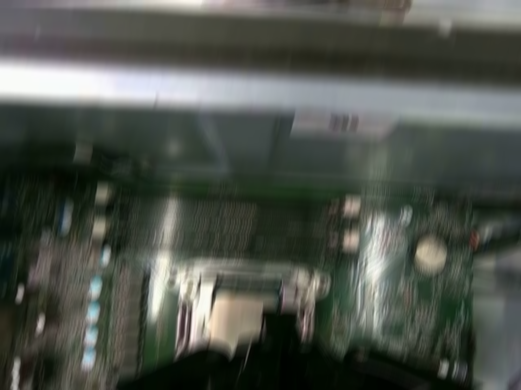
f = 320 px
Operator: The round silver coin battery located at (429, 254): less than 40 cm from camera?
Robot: Yes
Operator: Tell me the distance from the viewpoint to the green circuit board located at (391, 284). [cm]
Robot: Measured from the camera, the green circuit board located at (391, 284) is 20.3 cm away.
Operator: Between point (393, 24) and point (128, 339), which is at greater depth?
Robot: Looking at point (393, 24) and point (128, 339), the one further back is point (128, 339).
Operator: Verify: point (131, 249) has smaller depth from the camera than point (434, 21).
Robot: No
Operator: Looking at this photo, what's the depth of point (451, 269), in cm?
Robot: The distance between the lens and point (451, 269) is 20.5 cm.
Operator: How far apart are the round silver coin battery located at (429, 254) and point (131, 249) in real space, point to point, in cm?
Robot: The Euclidean distance from the round silver coin battery located at (429, 254) to point (131, 249) measures 18.6 cm.
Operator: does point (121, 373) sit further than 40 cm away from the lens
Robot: No
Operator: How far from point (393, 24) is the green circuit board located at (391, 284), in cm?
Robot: distance from the green circuit board located at (391, 284) to point (393, 24) is roughly 17.7 cm
